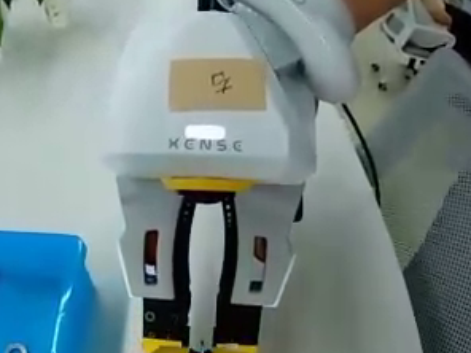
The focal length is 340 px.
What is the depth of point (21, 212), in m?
0.290
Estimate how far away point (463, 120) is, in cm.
24.5
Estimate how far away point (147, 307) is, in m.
0.155
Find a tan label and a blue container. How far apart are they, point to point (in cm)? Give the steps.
Tan label: at (202, 83), depth ≈ 8.9 cm
Blue container: at (2, 290), depth ≈ 23.2 cm
Difference across the image ≈ 19.1 cm
Depth difference = 23.2 - 8.9 = 14.3 cm
Distance = sqrt(difference across the image^2 + depth difference^2) = sqrt(19.1^2 + 14.3^2) = 23.9 cm
